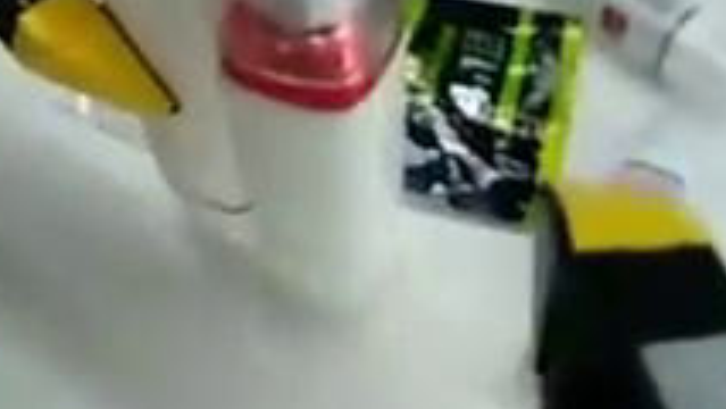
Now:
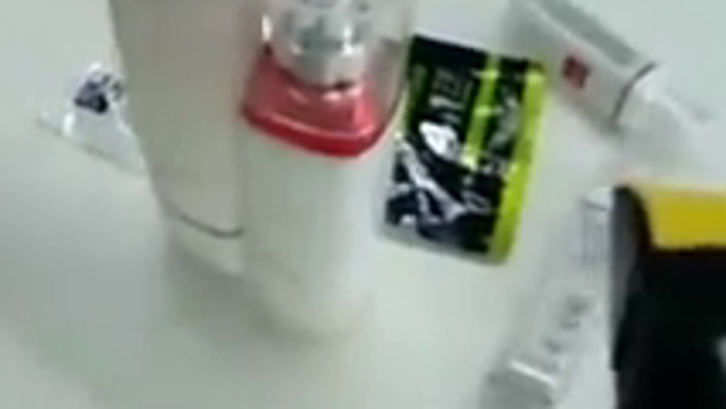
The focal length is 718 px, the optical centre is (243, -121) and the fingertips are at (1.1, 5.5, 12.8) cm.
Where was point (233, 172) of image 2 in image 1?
[230, 138]
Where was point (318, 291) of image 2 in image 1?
[327, 263]
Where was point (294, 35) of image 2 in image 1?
out of view
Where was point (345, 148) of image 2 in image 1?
[335, 99]
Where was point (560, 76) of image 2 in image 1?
[598, 29]
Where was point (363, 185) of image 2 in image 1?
[369, 146]
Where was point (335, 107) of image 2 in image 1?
[320, 53]
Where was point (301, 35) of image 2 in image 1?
out of view
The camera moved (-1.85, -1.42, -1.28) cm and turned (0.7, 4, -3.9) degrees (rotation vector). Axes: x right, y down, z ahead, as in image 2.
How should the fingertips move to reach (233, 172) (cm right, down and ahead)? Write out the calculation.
Match in image 1: (230, 138)
Lens distortion: noticeable, but triangulation still works here
Corrected for the turn = (230, 138) rotated by (-0.7, -4, 3.9) degrees = (161, 146)
Disparity in x = 161 - 233 = -72 px
Pixels from centre = 161 - 243 = -82 px
Depth = (focal length · move right - pixels from centre · move ahead) / disparity = (718 · (-1.85) - (-82) · (-1.28)) / (-72) = (-1328.3 - 104.96) / (-72) = -1433.26 / (-72) = 19.9 cm
Right of the camera ≈ -0.3 cm
Down from the camera ≈ 8.7 cm
Offset = (right, down, depth) - fingertips = (-0.3, 8.7, 19.9) - (1.1, 5.5, 12.8) = (-1.4, 3.2, 7.1) cm
Between the fingers? no
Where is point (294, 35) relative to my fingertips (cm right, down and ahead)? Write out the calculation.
Match in image 1: out of view, so can't triangulate
Depth ≈ 16.2 cm
Right of the camera = (x - centre x) · depth / focal length = (294 - 243) · 16.2 / 718 = 1.2 cm
Down from the camera = (y - centre y) · depth / focal length = (35 - (-121)) · 16.2 / 718 = 3.5 cm
Offset = (right, down, depth) - fingertips = (1.2, 3.5, 16.2) - (1.1, 5.5, 12.8) = (0.1, -2.0, 3.4) cm
Between the fingers? no
